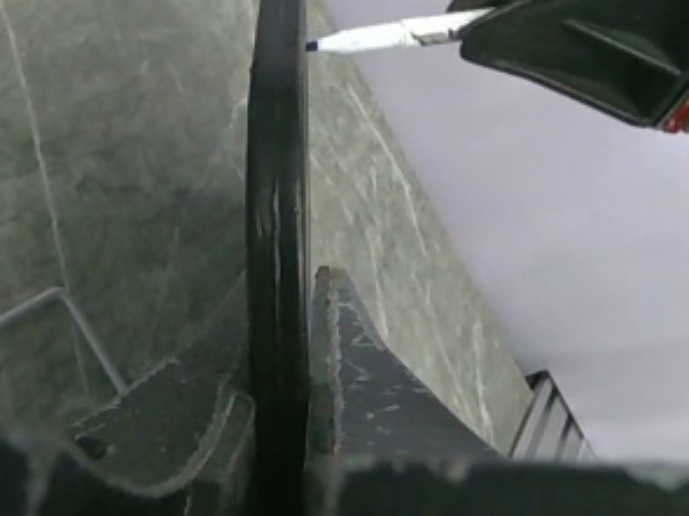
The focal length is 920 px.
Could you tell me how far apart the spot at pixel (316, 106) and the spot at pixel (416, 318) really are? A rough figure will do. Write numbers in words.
One hundred seventy-two millimetres.
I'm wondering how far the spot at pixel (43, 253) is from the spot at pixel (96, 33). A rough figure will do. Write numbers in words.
One hundred forty-nine millimetres.
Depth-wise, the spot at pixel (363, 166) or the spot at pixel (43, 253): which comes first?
The spot at pixel (43, 253).
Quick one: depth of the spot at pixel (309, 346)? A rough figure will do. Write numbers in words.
One hundred four millimetres.
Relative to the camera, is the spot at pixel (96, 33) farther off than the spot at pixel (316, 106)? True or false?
False.
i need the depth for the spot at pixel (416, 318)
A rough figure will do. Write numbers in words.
Six hundred seventy-one millimetres.
